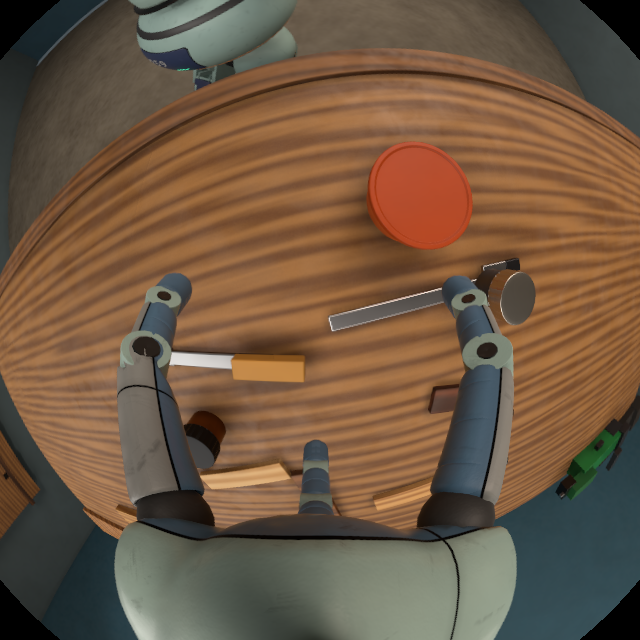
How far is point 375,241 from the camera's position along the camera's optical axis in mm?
276

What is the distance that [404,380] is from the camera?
12.76 inches

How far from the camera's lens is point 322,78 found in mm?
213

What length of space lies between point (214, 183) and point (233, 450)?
403 millimetres

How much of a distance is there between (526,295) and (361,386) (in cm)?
24.6

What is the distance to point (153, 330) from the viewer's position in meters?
0.072

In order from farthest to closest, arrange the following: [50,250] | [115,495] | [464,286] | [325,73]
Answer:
1. [115,495]
2. [50,250]
3. [325,73]
4. [464,286]

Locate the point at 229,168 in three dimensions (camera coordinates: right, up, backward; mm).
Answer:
(-111, 185, -251)

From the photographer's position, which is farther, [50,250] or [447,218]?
[50,250]

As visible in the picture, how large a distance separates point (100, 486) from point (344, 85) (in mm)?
1164

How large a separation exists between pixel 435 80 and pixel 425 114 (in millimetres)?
78

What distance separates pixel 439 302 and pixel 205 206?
1.037 ft

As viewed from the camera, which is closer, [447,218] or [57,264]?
[447,218]

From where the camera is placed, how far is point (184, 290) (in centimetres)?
10.4

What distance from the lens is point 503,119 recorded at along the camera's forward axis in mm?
217

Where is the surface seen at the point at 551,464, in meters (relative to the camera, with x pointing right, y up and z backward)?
(0.697, -0.435, -0.419)

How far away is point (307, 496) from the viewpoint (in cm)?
11.3

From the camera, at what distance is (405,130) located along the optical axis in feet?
0.775

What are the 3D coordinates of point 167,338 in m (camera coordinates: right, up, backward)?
(-0.054, -0.007, -0.076)

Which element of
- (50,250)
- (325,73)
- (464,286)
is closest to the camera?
(464,286)

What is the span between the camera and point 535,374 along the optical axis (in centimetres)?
32.8

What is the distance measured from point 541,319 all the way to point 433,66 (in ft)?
1.416
